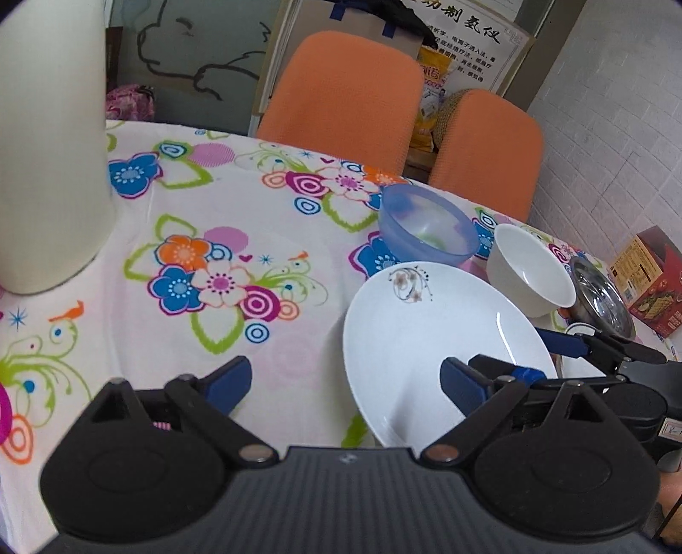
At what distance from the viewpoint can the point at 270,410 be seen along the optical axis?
0.162 metres

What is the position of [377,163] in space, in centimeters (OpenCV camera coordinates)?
(6.5, -30.0, 75.2)

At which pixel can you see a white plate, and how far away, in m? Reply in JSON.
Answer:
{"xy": [426, 341], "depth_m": 0.227}

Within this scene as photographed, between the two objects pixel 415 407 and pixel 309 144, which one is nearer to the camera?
pixel 415 407

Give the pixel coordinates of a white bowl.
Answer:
(528, 272)

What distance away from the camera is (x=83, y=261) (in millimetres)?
165

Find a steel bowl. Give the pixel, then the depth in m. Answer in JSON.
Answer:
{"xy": [601, 298], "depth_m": 0.352}

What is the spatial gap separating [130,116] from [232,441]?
1.281 m

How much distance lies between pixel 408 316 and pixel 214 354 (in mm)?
136

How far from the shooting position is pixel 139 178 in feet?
0.794

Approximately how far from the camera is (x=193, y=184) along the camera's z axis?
0.865 feet

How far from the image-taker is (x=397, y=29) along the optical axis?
775 mm

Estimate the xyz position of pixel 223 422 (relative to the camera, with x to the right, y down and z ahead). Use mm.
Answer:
(-32, 35, 70)

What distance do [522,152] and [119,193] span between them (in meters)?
0.997

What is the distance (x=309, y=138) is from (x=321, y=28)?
438 millimetres

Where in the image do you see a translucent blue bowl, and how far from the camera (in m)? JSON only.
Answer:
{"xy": [426, 230], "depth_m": 0.318}

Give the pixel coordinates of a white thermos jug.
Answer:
(47, 149)

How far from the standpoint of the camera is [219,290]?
0.201 meters

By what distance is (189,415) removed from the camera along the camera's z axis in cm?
7.0

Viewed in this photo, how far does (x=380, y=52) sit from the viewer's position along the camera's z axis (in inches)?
24.62

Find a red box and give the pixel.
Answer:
(652,281)

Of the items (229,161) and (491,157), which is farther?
(491,157)

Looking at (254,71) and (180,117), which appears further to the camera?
(180,117)
